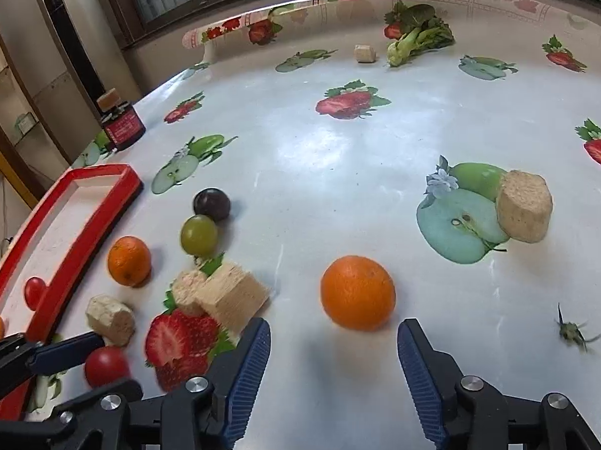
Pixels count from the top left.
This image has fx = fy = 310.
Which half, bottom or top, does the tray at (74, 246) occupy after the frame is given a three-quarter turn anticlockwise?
Top.

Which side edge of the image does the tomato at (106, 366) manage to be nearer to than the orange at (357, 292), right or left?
Left.

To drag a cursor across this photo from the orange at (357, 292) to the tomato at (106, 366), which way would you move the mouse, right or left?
Left.

